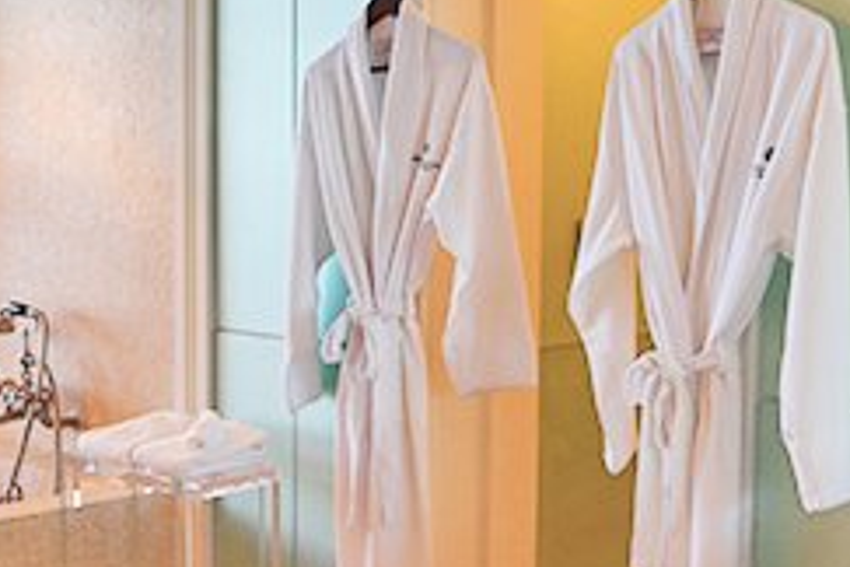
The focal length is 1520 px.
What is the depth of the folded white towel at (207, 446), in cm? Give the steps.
Edge pixels: (131, 459), (265, 435)
True size ≈ 29.0 cm
Size in the image = √((265 - 131)² + (459 - 435)²) = 136 px
Depth = focal length × true size / size in the image = 1520 × 29.0 / 136 = 324.1 cm
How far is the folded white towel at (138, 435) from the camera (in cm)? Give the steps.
Edge pixels: (73, 453), (193, 418)
True size ≈ 27.1 cm
Size in the image = √((193 - 73)² + (453 - 418)²) = 125 px
Depth = focal length × true size / size in the image = 1520 × 27.1 / 125 = 329.5 cm
